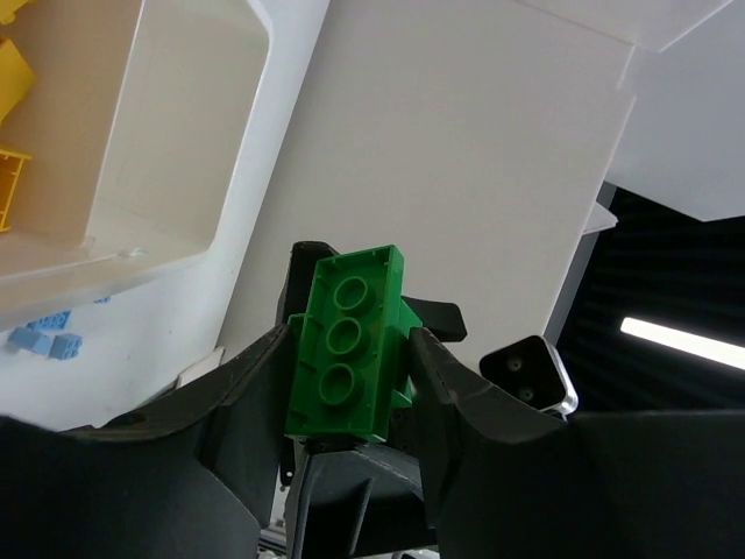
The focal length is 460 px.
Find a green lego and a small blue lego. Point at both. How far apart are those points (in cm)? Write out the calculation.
Green lego: pixel (353, 328), depth ≈ 14.6 cm
Small blue lego: pixel (65, 346), depth ≈ 31.6 cm
Difference across the image ≈ 21.2 cm
Depth difference = 31.6 - 14.6 = 17.0 cm
Distance = √(difference across the image² + depth difference²) = √(21.2² + 17.0²) = 27.2 cm
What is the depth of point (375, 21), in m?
0.752
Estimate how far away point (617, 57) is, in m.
0.769
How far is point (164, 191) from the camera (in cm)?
27.2
